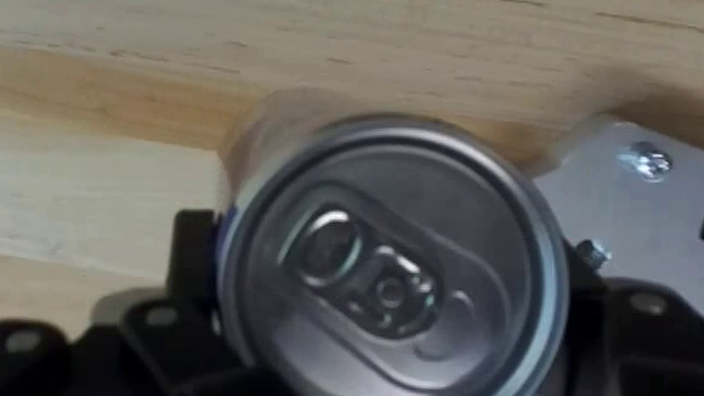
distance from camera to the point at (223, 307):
14.6 centimeters
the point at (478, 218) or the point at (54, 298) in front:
the point at (478, 218)
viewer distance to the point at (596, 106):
41.6 centimeters
